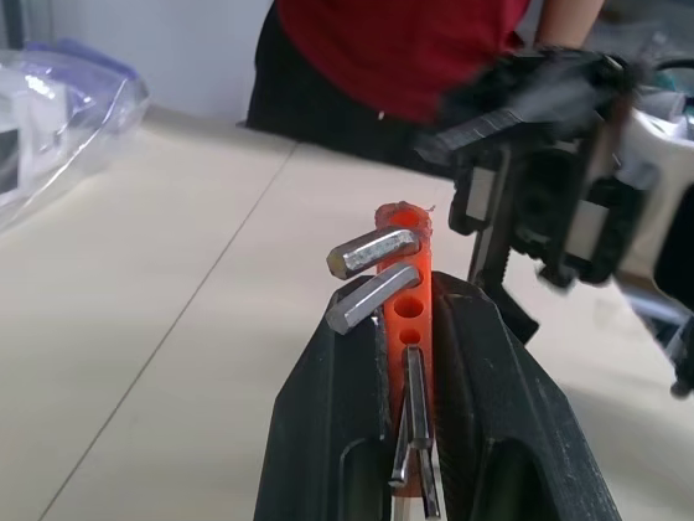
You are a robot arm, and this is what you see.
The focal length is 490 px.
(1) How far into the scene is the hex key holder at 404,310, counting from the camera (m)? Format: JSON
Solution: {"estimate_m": 0.081}
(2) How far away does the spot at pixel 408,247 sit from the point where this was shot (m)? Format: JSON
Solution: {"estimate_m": 0.082}
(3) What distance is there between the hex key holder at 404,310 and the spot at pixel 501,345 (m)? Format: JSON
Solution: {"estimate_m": 0.017}
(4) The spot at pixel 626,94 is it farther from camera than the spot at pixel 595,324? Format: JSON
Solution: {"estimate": false}
